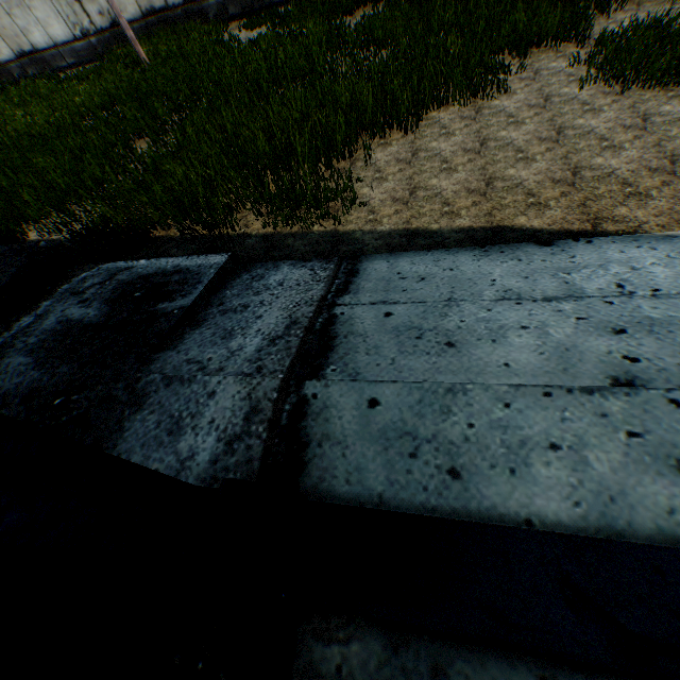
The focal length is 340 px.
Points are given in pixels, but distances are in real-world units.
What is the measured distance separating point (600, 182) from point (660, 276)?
1.83 meters

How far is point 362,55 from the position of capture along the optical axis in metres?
7.68

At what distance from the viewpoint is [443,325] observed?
291 cm

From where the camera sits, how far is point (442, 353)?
2.64 m

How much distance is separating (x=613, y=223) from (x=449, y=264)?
1815 mm

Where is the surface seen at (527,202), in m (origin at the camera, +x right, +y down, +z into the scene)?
(2.31, -1.69, 4.18)

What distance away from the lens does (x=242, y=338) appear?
330cm

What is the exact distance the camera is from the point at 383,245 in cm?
434

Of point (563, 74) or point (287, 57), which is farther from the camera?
point (287, 57)

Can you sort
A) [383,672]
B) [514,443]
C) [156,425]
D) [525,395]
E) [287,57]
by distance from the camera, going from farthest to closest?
[287,57], [156,425], [525,395], [514,443], [383,672]

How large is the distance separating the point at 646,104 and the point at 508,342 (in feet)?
16.0

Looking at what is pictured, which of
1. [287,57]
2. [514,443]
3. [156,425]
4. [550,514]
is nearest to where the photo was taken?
[550,514]

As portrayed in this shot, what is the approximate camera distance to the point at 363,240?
14.7ft

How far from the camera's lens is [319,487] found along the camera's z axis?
2203mm

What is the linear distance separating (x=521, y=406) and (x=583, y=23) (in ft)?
25.1

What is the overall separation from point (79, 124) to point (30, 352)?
1002cm

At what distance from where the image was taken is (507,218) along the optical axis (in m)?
4.11

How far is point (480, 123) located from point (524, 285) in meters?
3.72

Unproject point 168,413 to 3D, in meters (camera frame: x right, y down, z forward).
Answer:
(-1.42, 0.61, 2.81)

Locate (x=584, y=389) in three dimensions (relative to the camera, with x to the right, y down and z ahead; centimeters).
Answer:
(156, 31, 216)

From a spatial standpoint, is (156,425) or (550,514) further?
(156,425)

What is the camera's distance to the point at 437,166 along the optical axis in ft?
16.5

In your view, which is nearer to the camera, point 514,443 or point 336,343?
point 514,443
